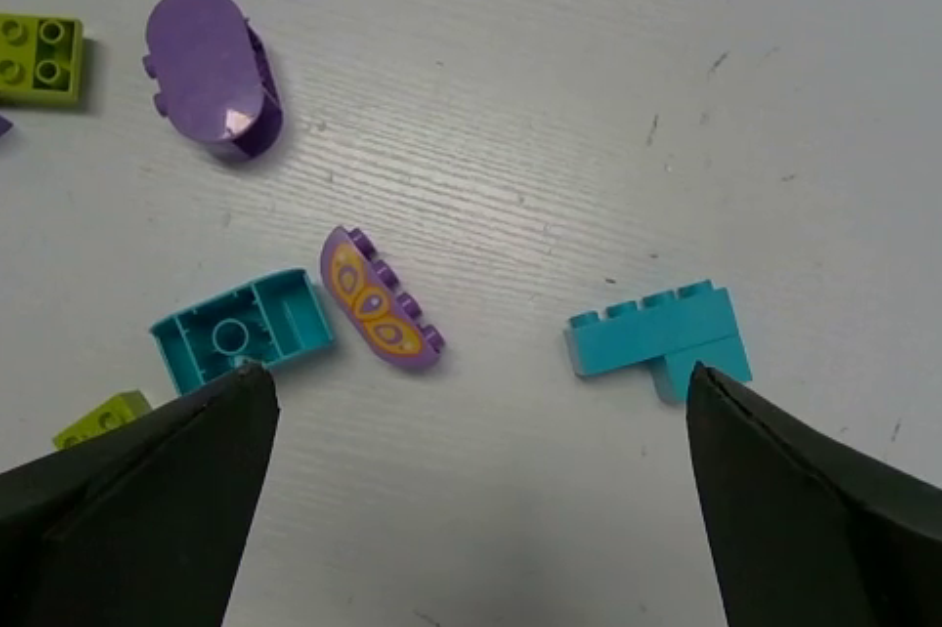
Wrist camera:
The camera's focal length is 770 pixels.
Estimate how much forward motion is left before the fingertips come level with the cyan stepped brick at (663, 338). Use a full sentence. Counting only the direction the gripper points, the cyan stepped brick at (663, 338) is ahead of the jaw tips by 96 mm.
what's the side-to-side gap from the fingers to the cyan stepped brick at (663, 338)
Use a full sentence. The lateral shift required before the jaws line up with the cyan stepped brick at (663, 338) is 64 mm right.
